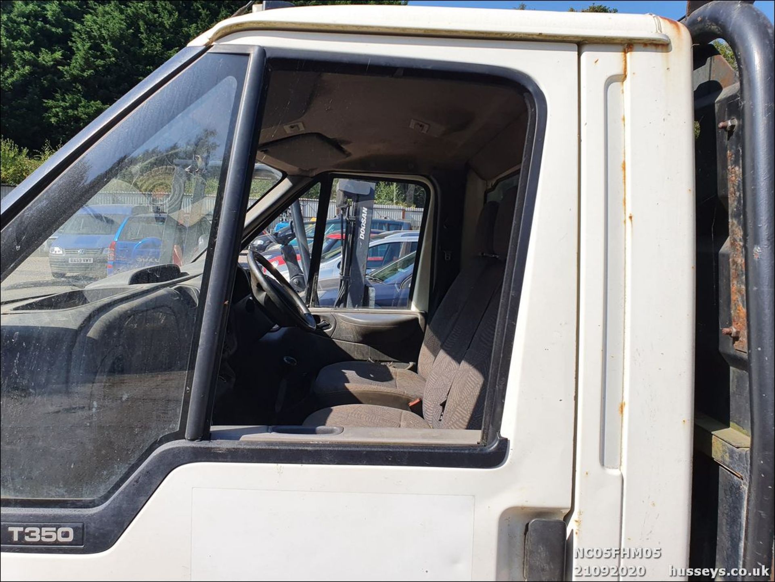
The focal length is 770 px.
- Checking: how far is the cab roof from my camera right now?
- Around 1.40m.
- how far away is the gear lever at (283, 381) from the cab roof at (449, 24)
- It comes to 1.57m.
